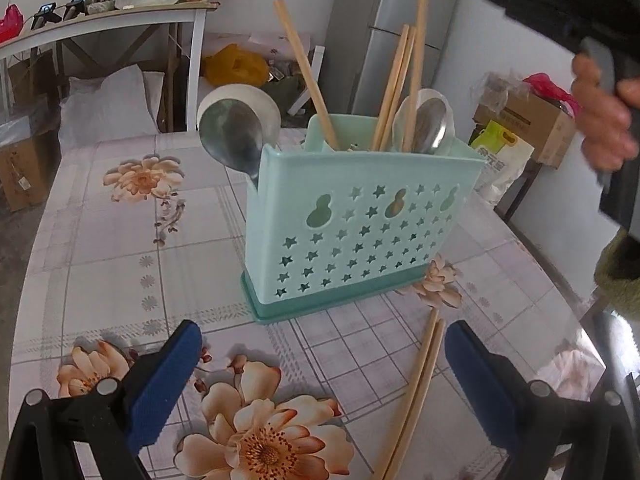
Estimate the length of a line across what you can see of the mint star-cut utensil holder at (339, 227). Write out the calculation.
True size: about 15.6 cm
Opposite edges: (358, 298), (369, 117)
Apparent size = sqrt((369 - 358)^2 + (298 - 117)^2) = 181 px
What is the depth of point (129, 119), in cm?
111.1
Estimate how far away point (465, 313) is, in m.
0.280
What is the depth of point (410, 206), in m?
0.213
